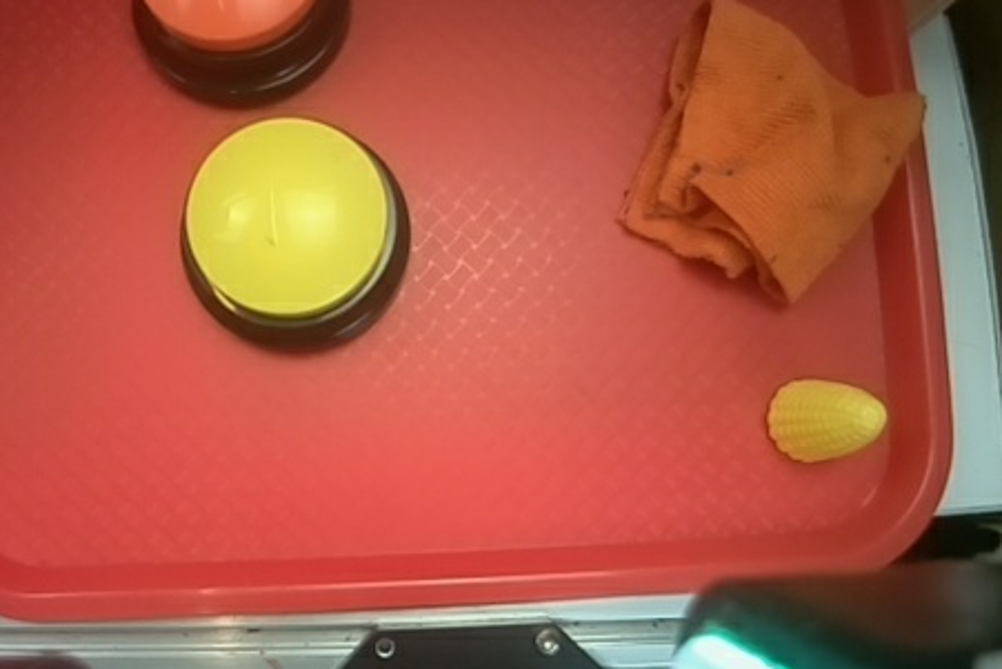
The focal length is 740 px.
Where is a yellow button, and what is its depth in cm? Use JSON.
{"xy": [287, 221], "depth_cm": 25.3}
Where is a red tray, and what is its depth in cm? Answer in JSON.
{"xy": [463, 538], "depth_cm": 28.7}
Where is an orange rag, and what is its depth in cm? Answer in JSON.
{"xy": [765, 154], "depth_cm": 26.2}
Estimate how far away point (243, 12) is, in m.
0.259
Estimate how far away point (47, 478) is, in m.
0.283
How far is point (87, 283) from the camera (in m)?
0.286
